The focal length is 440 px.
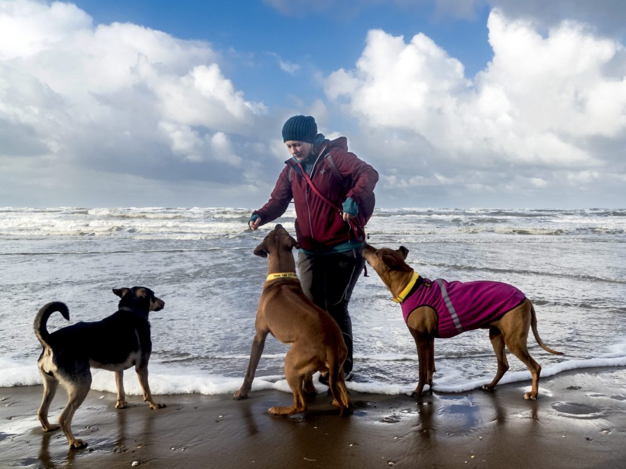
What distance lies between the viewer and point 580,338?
528 centimetres

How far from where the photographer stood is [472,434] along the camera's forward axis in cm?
293

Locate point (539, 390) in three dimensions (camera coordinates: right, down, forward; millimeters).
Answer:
(1972, 1356, 3777)

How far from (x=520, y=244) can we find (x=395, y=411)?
611 inches

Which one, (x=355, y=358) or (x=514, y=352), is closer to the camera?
(x=514, y=352)

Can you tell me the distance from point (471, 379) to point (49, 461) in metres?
3.39

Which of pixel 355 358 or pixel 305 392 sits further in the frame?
pixel 355 358

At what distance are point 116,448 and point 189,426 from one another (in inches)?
19.5

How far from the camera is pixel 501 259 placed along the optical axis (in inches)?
483

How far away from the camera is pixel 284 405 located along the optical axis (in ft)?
11.6

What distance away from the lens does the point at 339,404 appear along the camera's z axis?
323 cm

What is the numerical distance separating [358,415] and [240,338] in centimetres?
245

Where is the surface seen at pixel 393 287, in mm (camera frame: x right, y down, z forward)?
(713, 467, 3839)

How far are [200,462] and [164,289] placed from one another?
575cm

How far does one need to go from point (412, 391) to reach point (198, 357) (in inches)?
93.3

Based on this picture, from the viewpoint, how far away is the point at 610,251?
14.4 m

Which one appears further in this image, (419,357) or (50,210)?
(50,210)

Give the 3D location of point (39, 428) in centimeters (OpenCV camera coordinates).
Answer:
(-201, 142, 325)

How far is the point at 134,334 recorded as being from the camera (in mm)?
3667

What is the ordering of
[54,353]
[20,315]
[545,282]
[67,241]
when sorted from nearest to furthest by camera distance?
[54,353] → [20,315] → [545,282] → [67,241]

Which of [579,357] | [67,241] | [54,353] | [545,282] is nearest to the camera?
[54,353]

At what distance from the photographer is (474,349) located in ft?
16.4

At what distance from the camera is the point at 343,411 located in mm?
3229
